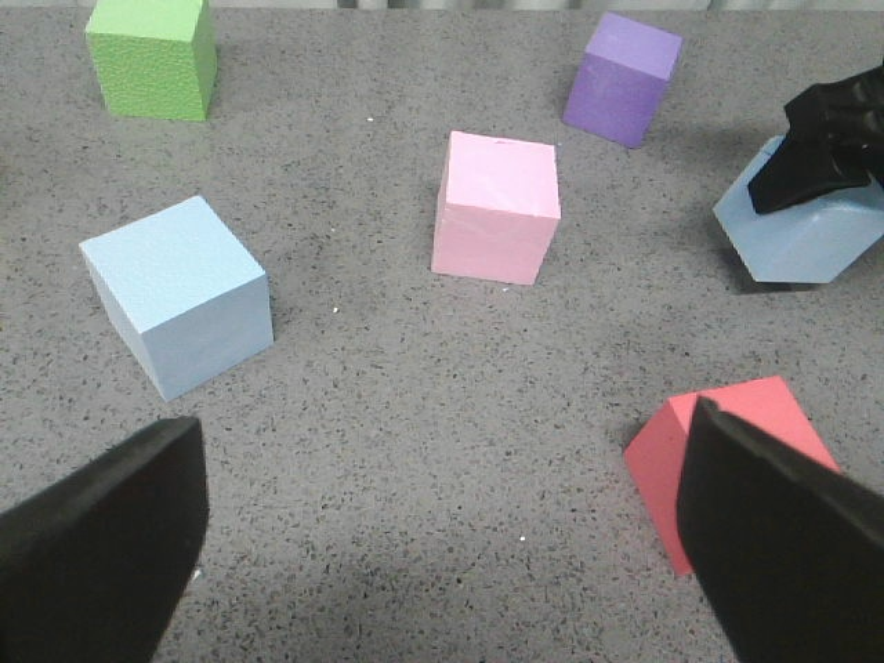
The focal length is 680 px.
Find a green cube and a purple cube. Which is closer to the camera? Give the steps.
Green cube: at (152, 47), depth ≈ 40.8 cm
Purple cube: at (630, 55), depth ≈ 46.6 cm
Depths: 40.8 < 46.6
Closer to the camera: green cube
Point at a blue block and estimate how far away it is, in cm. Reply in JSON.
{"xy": [805, 242], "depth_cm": 38.3}
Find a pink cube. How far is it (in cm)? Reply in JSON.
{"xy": [763, 401], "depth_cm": 31.1}
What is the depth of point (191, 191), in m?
0.416
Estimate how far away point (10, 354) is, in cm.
33.6
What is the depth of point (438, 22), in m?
0.567
